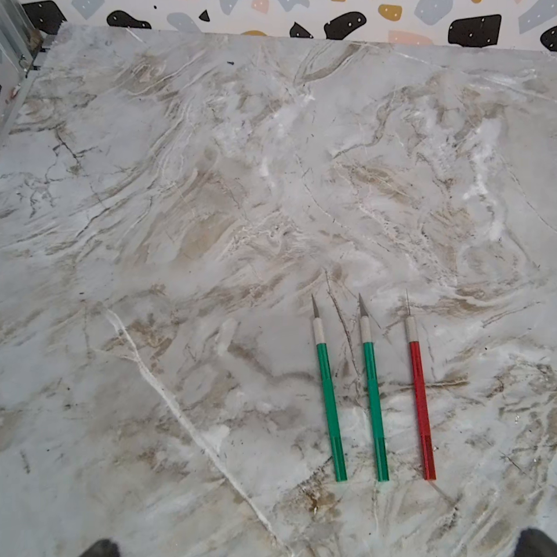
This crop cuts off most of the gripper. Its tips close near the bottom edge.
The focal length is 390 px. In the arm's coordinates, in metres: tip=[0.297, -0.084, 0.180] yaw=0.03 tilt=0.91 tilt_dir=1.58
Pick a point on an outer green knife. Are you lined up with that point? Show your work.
Outer green knife: at (319, 332)
Where the gripper would land if it went straight down: (305, 541)
Error right in the picture ~ 0.011 m
Error up in the picture ~ 0.136 m
Picture right, in the arm's axes = (cos(yaw), sin(yaw)) = (cos(0.03), sin(0.03)) = (1.000, 0.030)
Picture up, in the arm's axes = (-sin(yaw), cos(yaw)) = (-0.030, 1.000)
Move = error right * picture right + error up * picture up = 0.011 * (1.000, 0.030) + 0.136 * (-0.030, 1.000) = (0.007, 0.136) m
Target = tip + move = (0.297, -0.084) + (0.007, 0.136) = (0.304, 0.052) m
Distance to move = sqrt(0.007**2 + 0.136**2) = 0.136 m
Lined up (within 0.02 m)? 0.136 >= 0.02, so no
